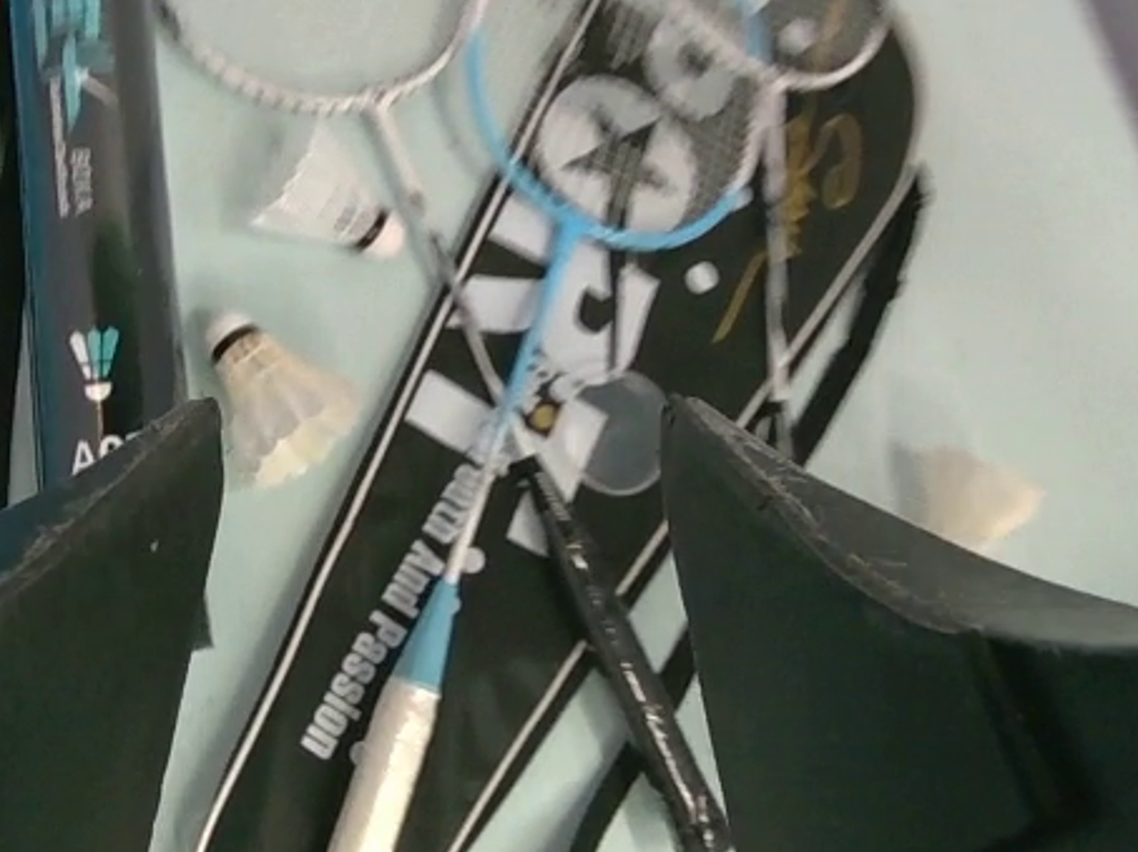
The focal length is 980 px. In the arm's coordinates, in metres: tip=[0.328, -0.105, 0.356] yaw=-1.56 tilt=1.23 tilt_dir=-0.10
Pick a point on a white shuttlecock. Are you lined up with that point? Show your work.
White shuttlecock: pixel (290, 410)
Going straight down, the gripper lands at: (230, 571)
Error right in the picture ≈ 0.017 m
Error up in the picture ≈ 0.066 m
Picture right, in the arm's axes = (cos(yaw), sin(yaw)) = (cos(-1.56), sin(-1.56)) = (0.011, -1.000)
Picture up, in the arm's axes = (-sin(yaw), cos(yaw)) = (1.000, 0.011)
Move = error right * picture right + error up * picture up = 0.017 * (0.011, -1.000) + 0.066 * (1.000, 0.011) = (0.066, -0.016) m
Goal = tip + move = (0.328, -0.105) + (0.066, -0.016) = (0.394, -0.121) m
Distance to move = sqrt(0.066^2 + (-0.016)^2) = 0.068 m
Lined up (within 0.02 m)? 0.068 >= 0.02, so no
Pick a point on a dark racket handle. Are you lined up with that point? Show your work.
Dark racket handle: pixel (699, 820)
Going straight down, the gripper lands at: (230, 571)
Error right in the picture ≈ 0.225 m
Error up in the picture ≈ -0.112 m
Picture right, in the arm's axes = (cos(yaw), sin(yaw)) = (cos(-1.56), sin(-1.56)) = (0.011, -1.000)
Picture up, in the arm's axes = (-sin(yaw), cos(yaw)) = (1.000, 0.011)
Move = error right * picture right + error up * picture up = 0.225 * (0.011, -1.000) + (-0.112) * (1.000, 0.011) = (-0.110, -0.226) m
Goal = tip + move = (0.328, -0.105) + (-0.110, -0.226) = (0.218, -0.331) m
Distance to move = sqrt((-0.110)^2 + (-0.226)^2) = 0.251 m
Lined up (within 0.02 m)? 0.251 >= 0.02, so no
